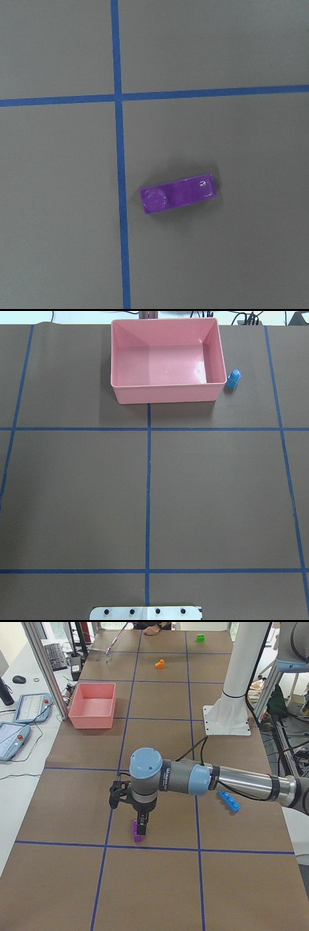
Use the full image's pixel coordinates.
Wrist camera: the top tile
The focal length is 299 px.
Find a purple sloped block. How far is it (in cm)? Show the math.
Pixel: (178, 194)
Opposite edges: (176, 180), (182, 206)
Span in pixels = sqrt((182 - 176)^2 + (206 - 180)^2) = 27 px
Real span ≈ 3.1 cm
Depth = focal length * real span / span in pixels = 299 * 3.1 / 27 = 34.3 cm
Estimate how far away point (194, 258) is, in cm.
38.3
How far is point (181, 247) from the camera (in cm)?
38.4
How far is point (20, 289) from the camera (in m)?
0.39
